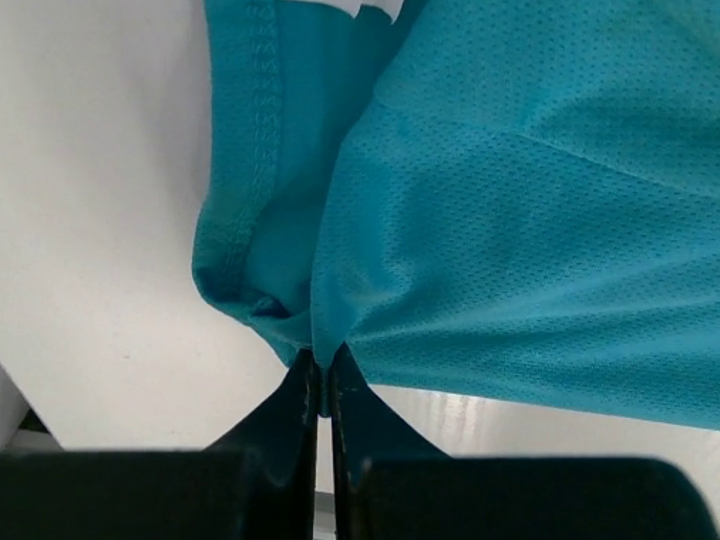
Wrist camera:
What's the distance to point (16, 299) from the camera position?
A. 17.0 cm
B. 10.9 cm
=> A.
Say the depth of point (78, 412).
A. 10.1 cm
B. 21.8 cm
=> B.
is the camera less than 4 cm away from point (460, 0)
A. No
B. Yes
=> A.
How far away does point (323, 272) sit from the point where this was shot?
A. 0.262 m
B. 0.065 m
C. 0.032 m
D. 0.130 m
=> D.
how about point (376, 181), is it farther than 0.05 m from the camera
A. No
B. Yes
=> B.
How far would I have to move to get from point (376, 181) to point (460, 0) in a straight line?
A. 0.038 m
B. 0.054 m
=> A.
